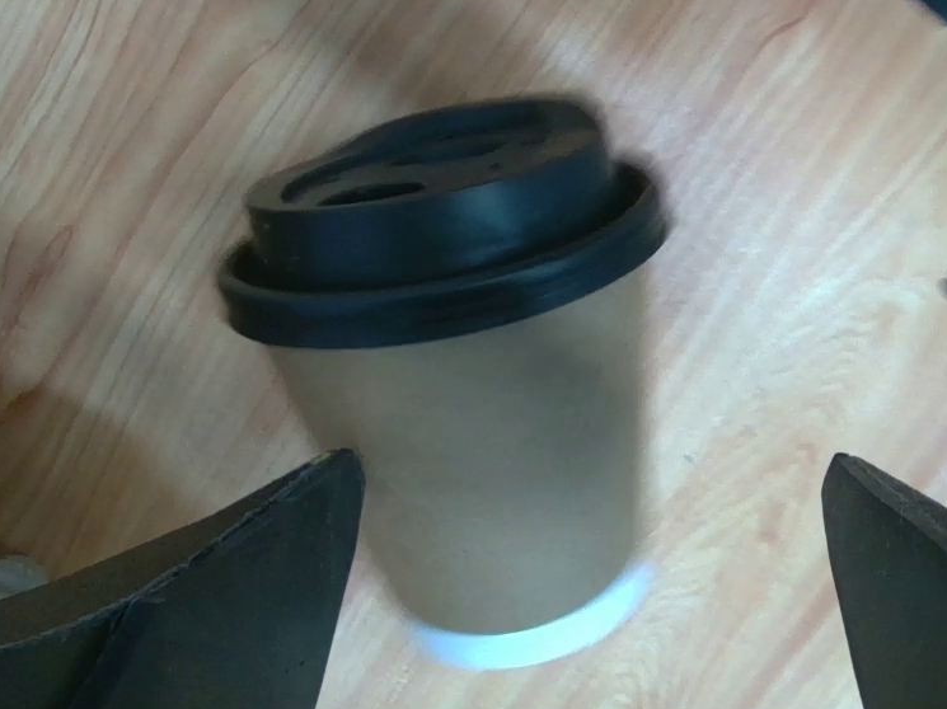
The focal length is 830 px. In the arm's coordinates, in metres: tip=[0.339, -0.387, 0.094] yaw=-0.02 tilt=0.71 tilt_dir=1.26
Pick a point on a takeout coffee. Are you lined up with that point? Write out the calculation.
Takeout coffee: pixel (468, 444)
Spot straight below the gripper: (581, 463)
Gap right in the picture ≈ -0.022 m
Gap up in the picture ≈ 0.007 m
Picture right, in the arm's axes = (cos(yaw), sin(yaw)) = (cos(-0.02), sin(-0.02)) = (1.000, -0.020)
Picture up, in the arm's axes = (-sin(yaw), cos(yaw)) = (0.020, 1.000)
Move = gap right × picture right + gap up × picture up = -0.022 × (1.000, -0.020) + 0.007 × (0.020, 1.000) = (-0.022, 0.007) m
Goal = tip + move = (0.339, -0.387) + (-0.022, 0.007) = (0.317, -0.380) m
Length of the move = √((-0.022)² + 0.007²) = 0.023 m
Lined up (within 0.02 m)? 0.023 ≥ 0.02, so no
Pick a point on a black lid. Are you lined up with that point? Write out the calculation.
Black lid: pixel (440, 224)
Spot straight below the gripper: (581, 463)
Gap right in the picture ≈ -0.026 m
Gap up in the picture ≈ 0.045 m
Picture right, in the arm's axes = (cos(yaw), sin(yaw)) = (cos(-0.02), sin(-0.02)) = (1.000, -0.020)
Picture up, in the arm's axes = (-sin(yaw), cos(yaw)) = (0.020, 1.000)
Move = gap right × picture right + gap up × picture up = -0.026 × (1.000, -0.020) + 0.045 × (0.020, 1.000) = (-0.025, 0.046) m
Goal = tip + move = (0.339, -0.387) + (-0.025, 0.046) = (0.314, -0.341) m
Length of the move = √((-0.025)² + 0.046²) = 0.052 m
Lined up (within 0.02 m)? 0.052 ≥ 0.02, so no
